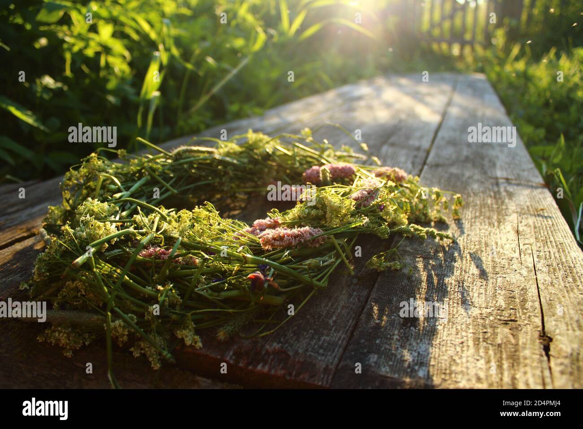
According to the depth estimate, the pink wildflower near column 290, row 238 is 0.453 meters from the camera.
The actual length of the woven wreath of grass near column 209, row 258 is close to 0.296 meters.
